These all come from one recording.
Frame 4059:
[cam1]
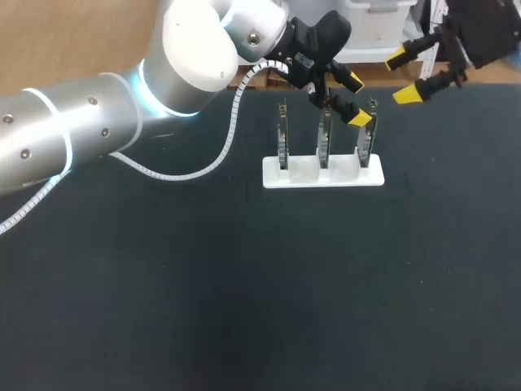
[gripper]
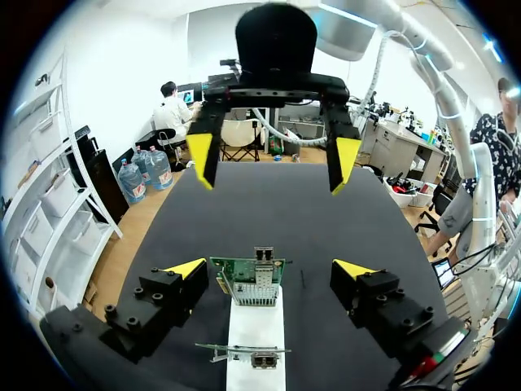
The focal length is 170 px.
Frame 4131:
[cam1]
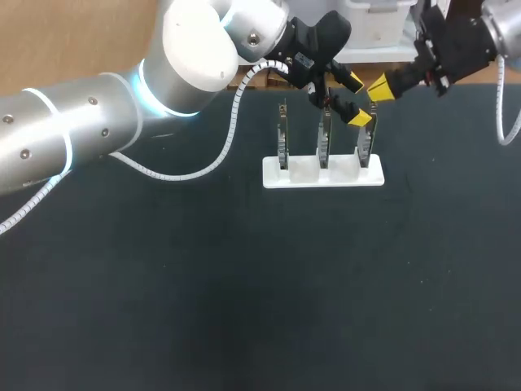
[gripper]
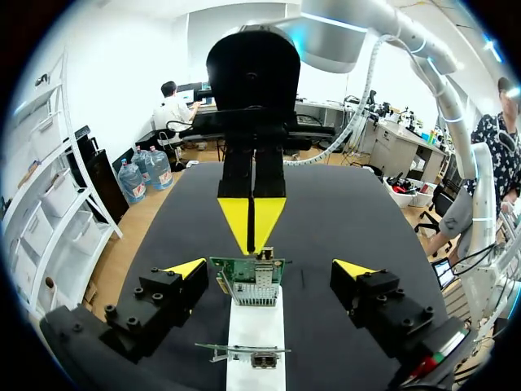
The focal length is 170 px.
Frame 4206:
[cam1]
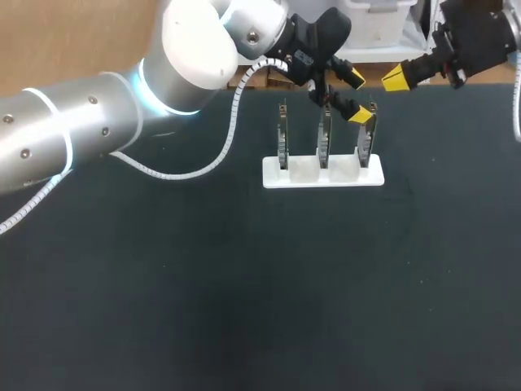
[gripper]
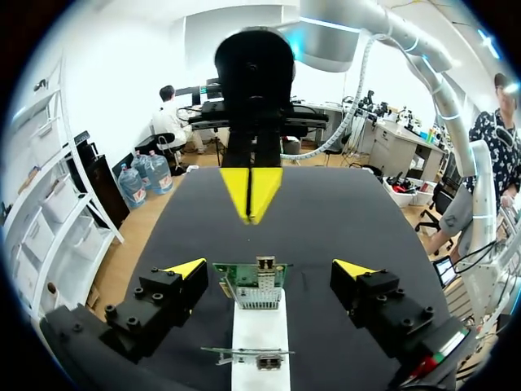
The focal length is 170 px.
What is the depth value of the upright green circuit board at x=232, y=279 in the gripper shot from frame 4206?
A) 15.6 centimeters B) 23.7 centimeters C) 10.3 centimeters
A
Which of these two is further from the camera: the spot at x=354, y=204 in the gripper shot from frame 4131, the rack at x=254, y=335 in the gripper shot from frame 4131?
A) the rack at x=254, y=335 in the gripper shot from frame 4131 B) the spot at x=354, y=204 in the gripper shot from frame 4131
B
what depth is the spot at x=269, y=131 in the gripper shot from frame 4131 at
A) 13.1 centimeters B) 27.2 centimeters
A
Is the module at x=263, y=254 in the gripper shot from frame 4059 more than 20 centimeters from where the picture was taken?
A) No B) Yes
A
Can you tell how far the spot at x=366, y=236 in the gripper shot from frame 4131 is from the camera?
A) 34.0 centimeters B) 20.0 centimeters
A
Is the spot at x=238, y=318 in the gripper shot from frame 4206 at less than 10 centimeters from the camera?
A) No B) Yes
A
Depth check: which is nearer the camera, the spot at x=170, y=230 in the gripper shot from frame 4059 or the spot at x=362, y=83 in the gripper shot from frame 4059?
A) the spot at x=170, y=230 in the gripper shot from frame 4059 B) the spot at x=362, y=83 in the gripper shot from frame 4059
A
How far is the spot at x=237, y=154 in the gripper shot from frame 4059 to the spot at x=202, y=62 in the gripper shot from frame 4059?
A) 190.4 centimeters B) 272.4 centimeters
A
